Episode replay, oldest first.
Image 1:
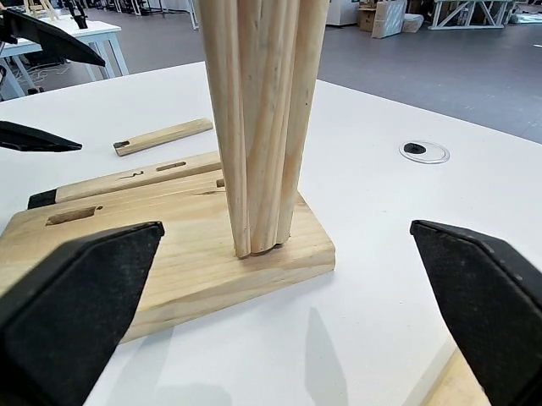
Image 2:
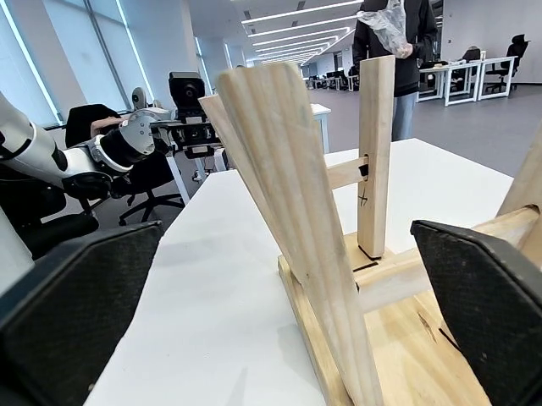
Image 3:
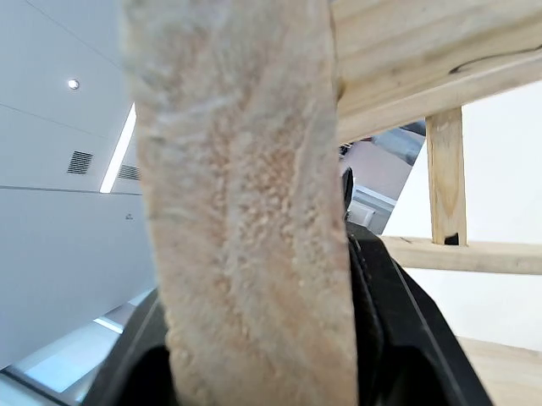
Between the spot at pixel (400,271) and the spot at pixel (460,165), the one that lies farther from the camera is the spot at pixel (460,165).
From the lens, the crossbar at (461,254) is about 134 millimetres away.
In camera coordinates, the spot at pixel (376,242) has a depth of 70 millimetres.
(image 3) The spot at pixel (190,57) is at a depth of 48 millimetres.
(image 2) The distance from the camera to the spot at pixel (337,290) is 113 millimetres.
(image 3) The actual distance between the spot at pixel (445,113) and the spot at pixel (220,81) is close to 109 millimetres.
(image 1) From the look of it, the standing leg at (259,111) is 114 millimetres from the camera.
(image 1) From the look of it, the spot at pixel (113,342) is 71 millimetres from the camera.
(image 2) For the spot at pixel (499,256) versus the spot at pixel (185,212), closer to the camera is the spot at pixel (499,256).
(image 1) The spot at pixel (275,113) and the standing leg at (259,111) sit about 7 millimetres from each other.
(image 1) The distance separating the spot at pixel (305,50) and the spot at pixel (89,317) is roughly 115 millimetres.
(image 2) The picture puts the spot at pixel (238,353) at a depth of 267 millimetres.
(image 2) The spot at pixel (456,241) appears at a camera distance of 74 millimetres.
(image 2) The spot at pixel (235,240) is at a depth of 468 millimetres.
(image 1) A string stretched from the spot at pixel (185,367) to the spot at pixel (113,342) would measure 101 millimetres.
